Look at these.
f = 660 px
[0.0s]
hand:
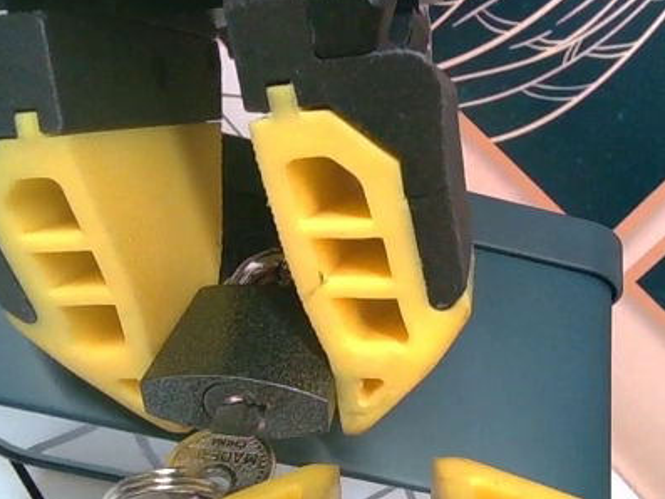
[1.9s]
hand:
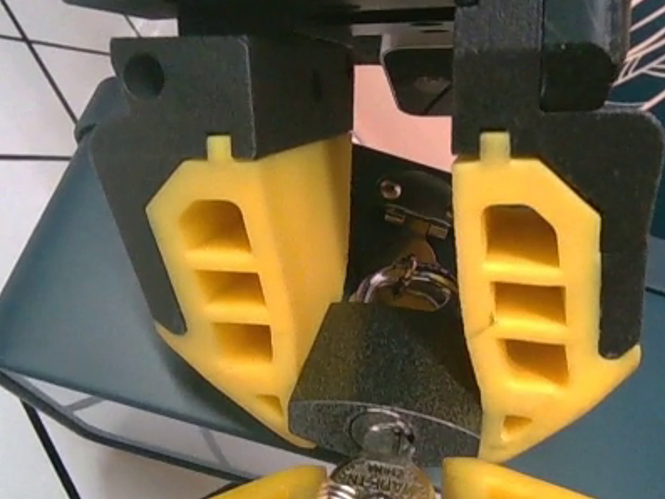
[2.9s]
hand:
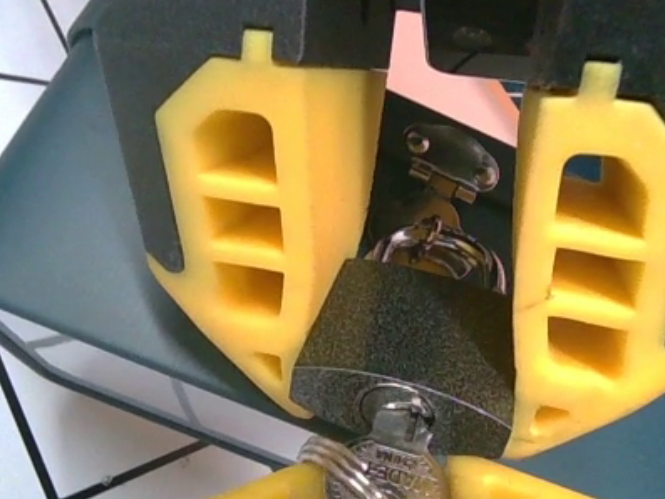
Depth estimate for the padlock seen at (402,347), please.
approx. 9.6cm

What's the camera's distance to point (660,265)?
approx. 7.5cm

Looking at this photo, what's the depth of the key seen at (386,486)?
approx. 8.6cm

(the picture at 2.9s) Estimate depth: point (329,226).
approx. 9.6cm

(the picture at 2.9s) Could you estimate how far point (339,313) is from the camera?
approx. 10.1cm

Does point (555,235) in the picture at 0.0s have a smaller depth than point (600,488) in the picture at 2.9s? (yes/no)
no

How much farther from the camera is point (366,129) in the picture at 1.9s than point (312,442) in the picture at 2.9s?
57.8cm

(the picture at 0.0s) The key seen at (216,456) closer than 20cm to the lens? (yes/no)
yes

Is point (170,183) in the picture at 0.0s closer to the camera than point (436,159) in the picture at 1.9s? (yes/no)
yes

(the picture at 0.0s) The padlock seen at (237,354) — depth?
approx. 11.0cm

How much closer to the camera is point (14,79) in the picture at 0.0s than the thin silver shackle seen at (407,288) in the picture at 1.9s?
4.6cm

